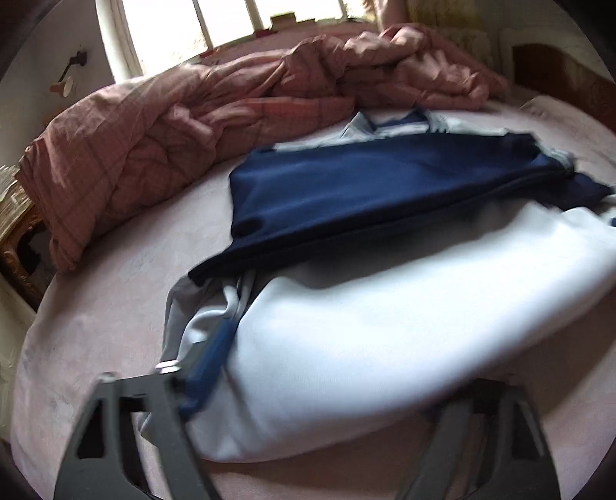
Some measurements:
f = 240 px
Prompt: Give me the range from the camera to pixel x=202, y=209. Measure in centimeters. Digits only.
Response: 28.6

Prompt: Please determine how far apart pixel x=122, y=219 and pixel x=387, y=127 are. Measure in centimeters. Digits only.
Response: 50.0

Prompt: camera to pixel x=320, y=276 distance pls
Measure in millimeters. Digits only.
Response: 131

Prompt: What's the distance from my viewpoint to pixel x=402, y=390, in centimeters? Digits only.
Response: 6.8

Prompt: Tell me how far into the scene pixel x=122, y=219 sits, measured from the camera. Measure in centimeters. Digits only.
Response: 32.7

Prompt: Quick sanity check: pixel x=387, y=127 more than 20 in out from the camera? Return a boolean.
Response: false

